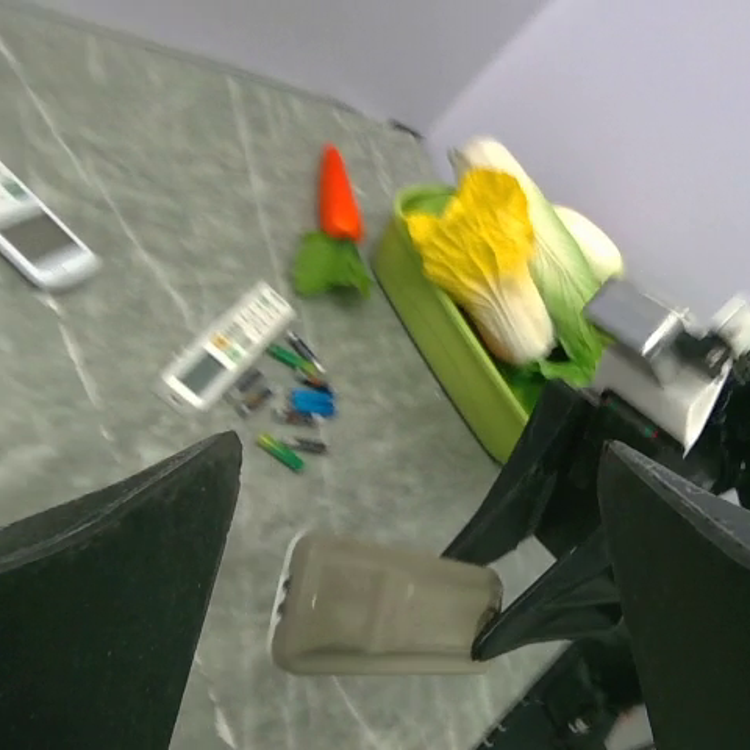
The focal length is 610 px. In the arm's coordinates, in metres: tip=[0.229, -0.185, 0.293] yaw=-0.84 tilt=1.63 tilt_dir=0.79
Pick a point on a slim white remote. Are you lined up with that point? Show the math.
Slim white remote: pixel (228, 347)
Spot straight below the gripper: (41, 706)
Error right in the picture: about 0.015 m
Error up in the picture: about 0.251 m
Picture right, in the arm's axes = (cos(yaw), sin(yaw)) = (cos(-0.84), sin(-0.84)) = (0.667, -0.745)
Picture up, in the arm's axes = (-sin(yaw), cos(yaw)) = (0.745, 0.667)
Move = error right * picture right + error up * picture up = 0.015 * (0.667, -0.745) + 0.251 * (0.745, 0.667) = (0.197, 0.156) m
Goal = tip + move = (0.229, -0.185) + (0.197, 0.156) = (0.426, -0.029) m
Length of the move = sqrt(0.197^2 + 0.156^2) = 0.251 m
Lined up (within 0.02 m)? 0.251 >= 0.02, so no
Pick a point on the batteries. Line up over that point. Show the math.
Batteries: pixel (319, 402)
Spot straight below the gripper: (41, 706)
Error right in the picture: about 0.106 m
Error up in the picture: about 0.257 m
Picture right, in the arm's axes = (cos(yaw), sin(yaw)) = (cos(-0.84), sin(-0.84)) = (0.667, -0.745)
Picture up, in the arm's axes = (-sin(yaw), cos(yaw)) = (0.745, 0.667)
Move = error right * picture right + error up * picture up = 0.106 * (0.667, -0.745) + 0.257 * (0.745, 0.667) = (0.262, 0.092) m
Goal = tip + move = (0.229, -0.185) + (0.262, 0.092) = (0.491, -0.093) m
Length of the move = sqrt(0.262^2 + 0.092^2) = 0.278 m
Already lined up (within 0.02 m)? 0.278 >= 0.02, so no
